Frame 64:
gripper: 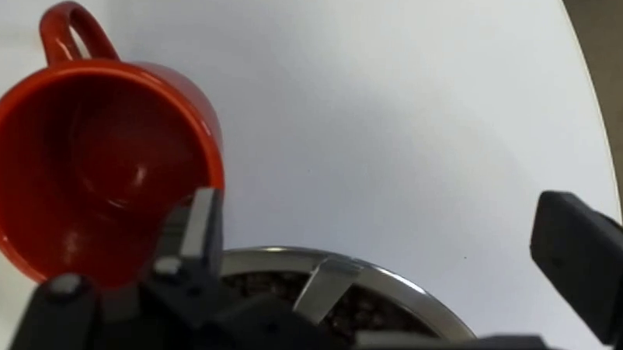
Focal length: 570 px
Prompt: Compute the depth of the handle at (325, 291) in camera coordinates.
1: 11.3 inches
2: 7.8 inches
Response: 1

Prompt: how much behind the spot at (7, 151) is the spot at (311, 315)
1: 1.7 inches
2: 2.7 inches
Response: 2

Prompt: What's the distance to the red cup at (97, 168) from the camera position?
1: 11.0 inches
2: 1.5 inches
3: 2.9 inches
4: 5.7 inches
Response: 1

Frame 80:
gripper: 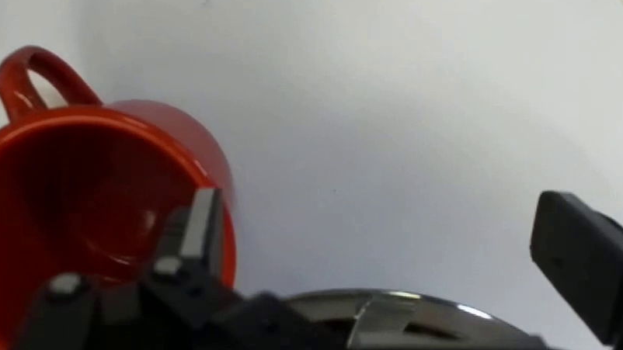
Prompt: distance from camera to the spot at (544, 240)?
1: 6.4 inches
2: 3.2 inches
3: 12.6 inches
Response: 1

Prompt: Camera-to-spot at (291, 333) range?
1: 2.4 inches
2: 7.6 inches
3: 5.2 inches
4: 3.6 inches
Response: 4

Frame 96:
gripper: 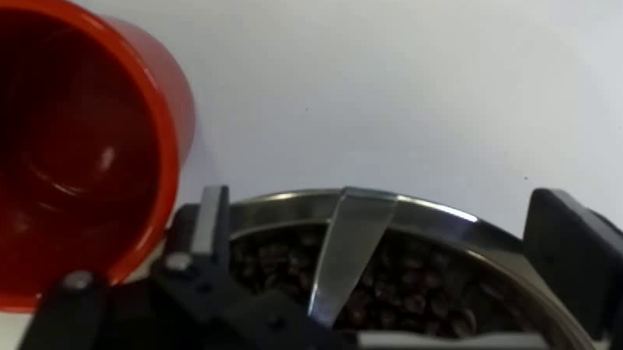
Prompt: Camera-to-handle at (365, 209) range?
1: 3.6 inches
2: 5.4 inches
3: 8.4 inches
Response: 3

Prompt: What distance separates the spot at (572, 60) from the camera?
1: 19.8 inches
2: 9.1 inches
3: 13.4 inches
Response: 2

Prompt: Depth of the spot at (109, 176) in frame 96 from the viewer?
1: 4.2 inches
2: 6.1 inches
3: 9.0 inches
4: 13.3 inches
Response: 3

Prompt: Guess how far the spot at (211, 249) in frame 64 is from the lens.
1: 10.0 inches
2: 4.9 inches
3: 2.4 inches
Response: 2

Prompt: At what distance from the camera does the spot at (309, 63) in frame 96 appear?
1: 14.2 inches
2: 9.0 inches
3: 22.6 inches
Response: 2

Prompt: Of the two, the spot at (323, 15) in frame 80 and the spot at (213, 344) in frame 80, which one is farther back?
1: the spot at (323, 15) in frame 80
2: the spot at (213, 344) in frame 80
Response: 1

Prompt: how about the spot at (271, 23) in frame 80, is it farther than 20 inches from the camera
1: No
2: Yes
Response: 1

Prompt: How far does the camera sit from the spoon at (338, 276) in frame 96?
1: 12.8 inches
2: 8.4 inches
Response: 2

